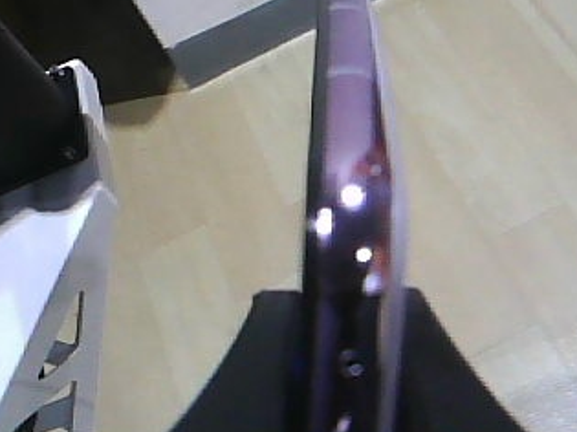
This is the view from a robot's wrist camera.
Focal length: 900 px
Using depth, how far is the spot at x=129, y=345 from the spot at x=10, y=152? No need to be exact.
36 in
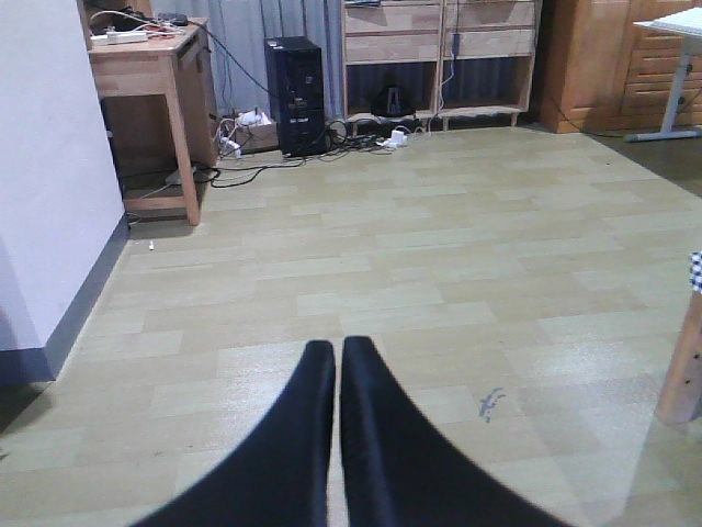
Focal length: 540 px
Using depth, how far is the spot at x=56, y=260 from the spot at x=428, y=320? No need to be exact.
44 in
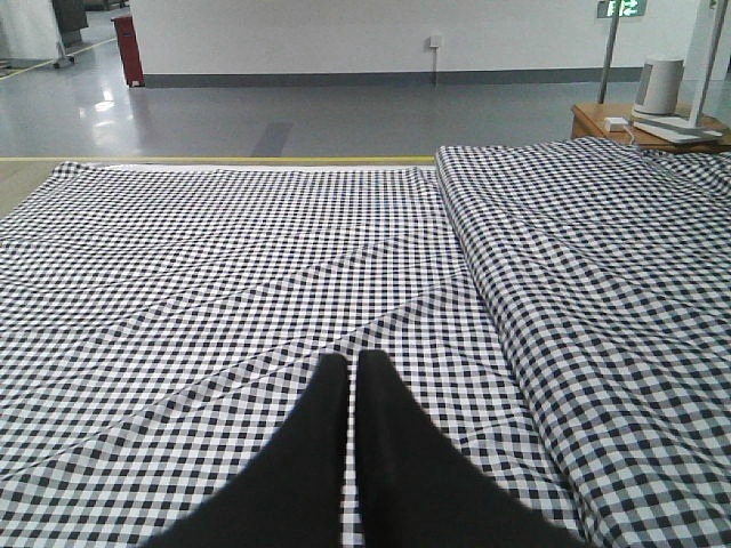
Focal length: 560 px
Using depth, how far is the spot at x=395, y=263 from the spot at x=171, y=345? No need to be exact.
17 in
